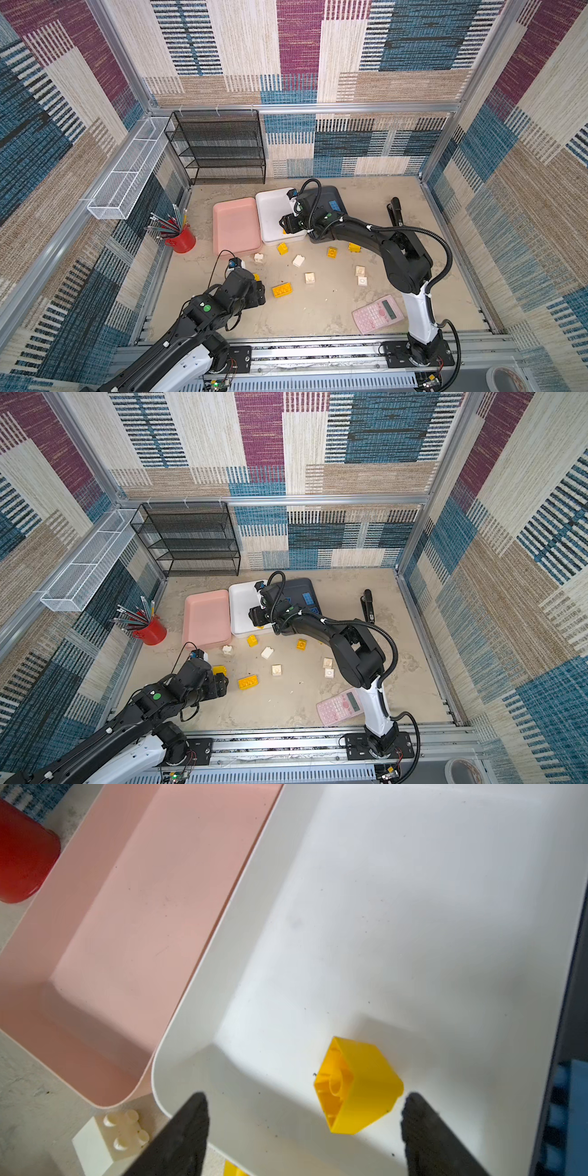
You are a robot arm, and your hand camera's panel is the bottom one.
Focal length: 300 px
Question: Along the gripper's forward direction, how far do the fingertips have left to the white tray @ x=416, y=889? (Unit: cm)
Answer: 14.0 centimetres

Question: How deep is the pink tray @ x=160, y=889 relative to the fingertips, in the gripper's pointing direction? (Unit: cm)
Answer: 20.7 centimetres

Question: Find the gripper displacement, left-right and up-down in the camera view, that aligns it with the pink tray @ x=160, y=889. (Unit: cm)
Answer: left: 12.9 centimetres / up: 0.6 centimetres

